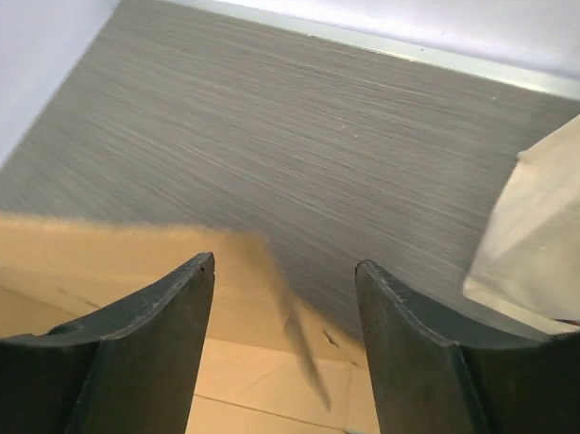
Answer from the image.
<question>Compute the depth of the surface at (316,267) in camera coordinates. Reply in plain English.</question>
<answer>In camera coordinates, the surface at (316,267) has a depth of 38.6 cm.</answer>
<question>How far from the surface at (285,408) is the surface at (258,176)? Reply in plain English.</question>
<answer>The distance separating the surface at (258,176) and the surface at (285,408) is roughly 25.4 cm.</answer>
<question>What's the camera's distance to the surface at (285,408)? Reply in plain English.</question>
<answer>The camera is separated from the surface at (285,408) by 34.9 cm.</answer>
<question>Depth order question: does the surface at (187,20) come after the surface at (140,339) going away from the camera? True or false?</question>
<answer>True</answer>
